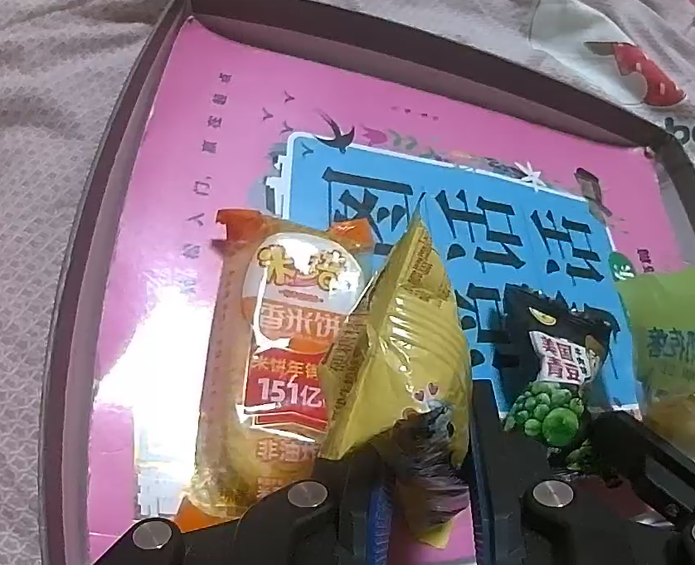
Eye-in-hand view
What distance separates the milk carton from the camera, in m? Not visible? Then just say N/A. N/A
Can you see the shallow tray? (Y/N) Y.
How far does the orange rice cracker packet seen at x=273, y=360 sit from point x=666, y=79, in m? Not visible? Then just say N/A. Best guess: 0.347 m.
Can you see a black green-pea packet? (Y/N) Y.
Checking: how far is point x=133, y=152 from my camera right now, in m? The depth is 0.166 m.
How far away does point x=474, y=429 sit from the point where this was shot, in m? Maybe 0.098 m.
